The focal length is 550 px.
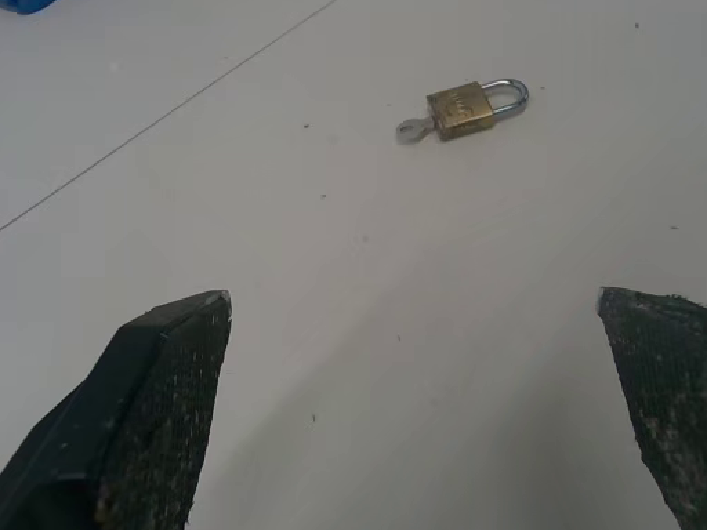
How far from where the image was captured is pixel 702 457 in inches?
2.78

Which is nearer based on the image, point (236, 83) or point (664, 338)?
point (664, 338)

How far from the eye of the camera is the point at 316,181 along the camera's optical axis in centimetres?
22.9

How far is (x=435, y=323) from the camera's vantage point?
17.5cm

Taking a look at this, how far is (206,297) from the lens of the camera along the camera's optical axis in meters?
0.096

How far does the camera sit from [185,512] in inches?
3.07

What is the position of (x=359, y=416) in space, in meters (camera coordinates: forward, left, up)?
(0.161, -0.002, -0.045)

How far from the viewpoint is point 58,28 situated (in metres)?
0.403

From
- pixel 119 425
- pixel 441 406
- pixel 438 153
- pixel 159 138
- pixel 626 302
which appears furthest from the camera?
pixel 159 138

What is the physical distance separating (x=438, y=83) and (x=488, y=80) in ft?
0.073

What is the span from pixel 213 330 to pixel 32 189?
0.789 feet

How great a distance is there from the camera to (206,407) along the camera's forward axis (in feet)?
0.293

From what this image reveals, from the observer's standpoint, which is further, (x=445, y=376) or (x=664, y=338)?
(x=445, y=376)

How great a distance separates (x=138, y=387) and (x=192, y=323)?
0.063 ft

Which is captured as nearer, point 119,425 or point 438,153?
point 119,425

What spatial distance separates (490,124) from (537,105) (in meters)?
0.023

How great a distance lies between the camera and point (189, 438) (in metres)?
0.080

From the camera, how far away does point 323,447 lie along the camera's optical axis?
0.156 m

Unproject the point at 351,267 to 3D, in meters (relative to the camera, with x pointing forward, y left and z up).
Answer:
(0.199, 0.001, -0.001)

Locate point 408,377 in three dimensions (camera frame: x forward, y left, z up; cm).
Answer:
(16.6, -1.7, -3.4)

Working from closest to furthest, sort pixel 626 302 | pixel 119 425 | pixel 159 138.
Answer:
pixel 119 425, pixel 626 302, pixel 159 138

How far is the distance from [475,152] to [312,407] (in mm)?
118

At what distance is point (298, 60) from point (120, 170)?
0.107m
